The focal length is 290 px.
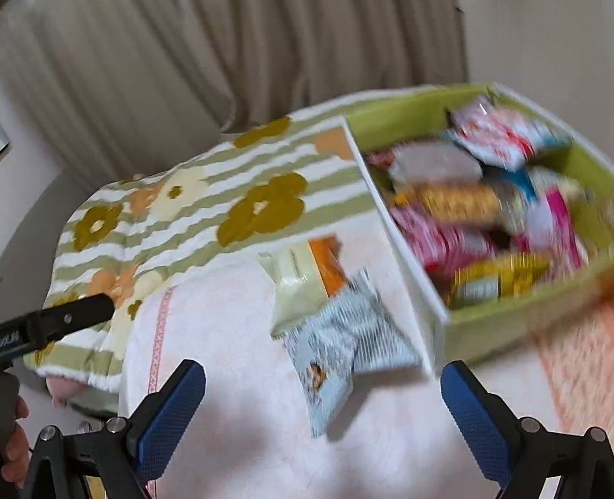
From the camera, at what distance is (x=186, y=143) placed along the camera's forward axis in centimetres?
125.3

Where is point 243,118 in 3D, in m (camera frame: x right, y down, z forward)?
(-0.297, -0.624, 1.217)

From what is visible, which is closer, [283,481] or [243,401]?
[283,481]

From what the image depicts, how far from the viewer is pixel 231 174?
0.911 m

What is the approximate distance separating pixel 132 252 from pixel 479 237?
3.262 ft

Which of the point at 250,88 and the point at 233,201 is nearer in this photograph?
the point at 233,201

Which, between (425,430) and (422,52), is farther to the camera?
(422,52)

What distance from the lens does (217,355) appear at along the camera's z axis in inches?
11.97

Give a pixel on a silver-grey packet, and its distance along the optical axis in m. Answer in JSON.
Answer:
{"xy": [347, 338], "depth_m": 0.205}

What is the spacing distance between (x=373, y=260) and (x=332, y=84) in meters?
1.146

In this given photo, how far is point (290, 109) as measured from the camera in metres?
1.238

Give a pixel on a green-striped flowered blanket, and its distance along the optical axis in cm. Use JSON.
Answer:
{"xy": [191, 217], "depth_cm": 82.9}

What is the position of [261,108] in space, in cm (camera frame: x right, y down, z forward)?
(-21.2, -65.3, 118.7)

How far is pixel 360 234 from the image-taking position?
0.334 m

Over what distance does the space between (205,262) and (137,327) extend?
291mm

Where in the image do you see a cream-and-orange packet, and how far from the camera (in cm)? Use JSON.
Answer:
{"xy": [297, 277], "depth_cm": 27.3}

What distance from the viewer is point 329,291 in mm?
256

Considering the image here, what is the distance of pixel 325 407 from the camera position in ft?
0.626

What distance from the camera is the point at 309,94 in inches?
46.96

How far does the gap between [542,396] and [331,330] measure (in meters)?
0.206
